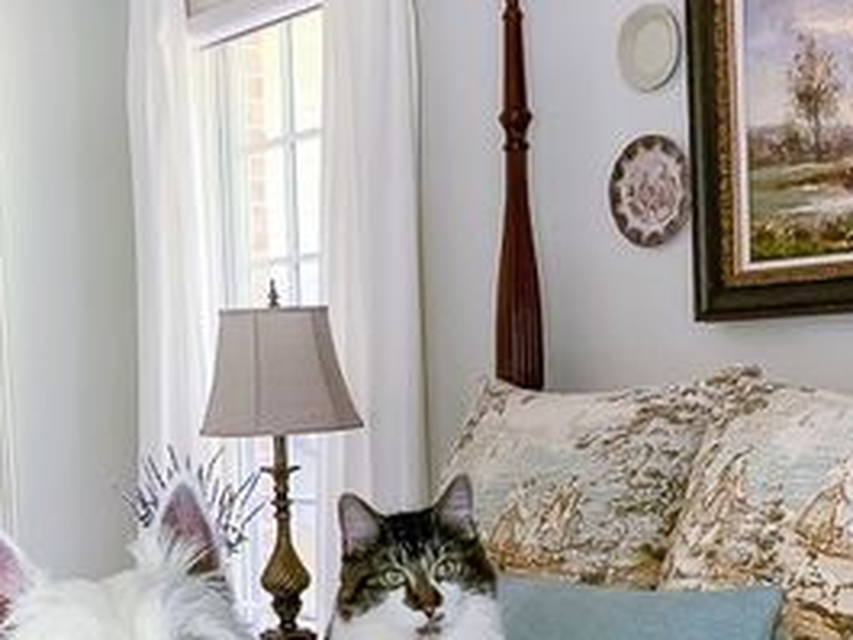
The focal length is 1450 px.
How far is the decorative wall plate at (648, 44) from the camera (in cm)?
273.6
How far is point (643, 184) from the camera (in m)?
2.764
